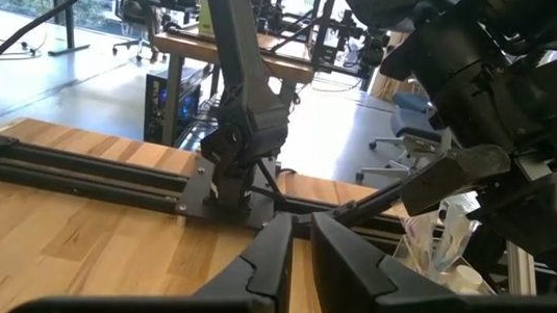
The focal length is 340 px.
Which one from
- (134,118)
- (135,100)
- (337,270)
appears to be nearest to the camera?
(337,270)

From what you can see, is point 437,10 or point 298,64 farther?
point 298,64

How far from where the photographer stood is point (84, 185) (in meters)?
0.437

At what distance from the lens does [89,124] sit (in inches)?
97.02

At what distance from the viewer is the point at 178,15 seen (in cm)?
349.6

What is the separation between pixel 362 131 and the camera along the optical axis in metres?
3.432

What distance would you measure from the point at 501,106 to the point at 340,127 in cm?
326.4

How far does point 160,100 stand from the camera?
2.226 m

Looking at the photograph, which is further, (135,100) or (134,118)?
(135,100)

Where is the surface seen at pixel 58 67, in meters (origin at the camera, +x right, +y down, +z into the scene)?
(-2.280, -0.929, 3.457)

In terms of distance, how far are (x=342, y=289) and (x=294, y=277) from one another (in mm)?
337

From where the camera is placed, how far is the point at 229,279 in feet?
0.205

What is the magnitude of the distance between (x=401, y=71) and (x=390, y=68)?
12 millimetres

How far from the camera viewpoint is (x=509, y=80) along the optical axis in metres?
0.214

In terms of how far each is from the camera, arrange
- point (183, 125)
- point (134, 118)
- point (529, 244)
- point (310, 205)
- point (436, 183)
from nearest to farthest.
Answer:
point (436, 183), point (529, 244), point (310, 205), point (183, 125), point (134, 118)

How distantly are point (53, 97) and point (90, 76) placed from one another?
2.319 ft

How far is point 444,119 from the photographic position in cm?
24.7

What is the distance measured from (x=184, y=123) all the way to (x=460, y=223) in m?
2.127

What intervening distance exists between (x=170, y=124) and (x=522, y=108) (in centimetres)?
179.4

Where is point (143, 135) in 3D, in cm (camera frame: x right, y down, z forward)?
(-100.1, -15.3, 247.6)

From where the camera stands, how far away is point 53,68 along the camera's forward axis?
3.418 meters

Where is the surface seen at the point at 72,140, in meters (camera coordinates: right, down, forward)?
(-0.345, -0.026, 0.555)

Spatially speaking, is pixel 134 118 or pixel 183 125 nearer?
pixel 183 125
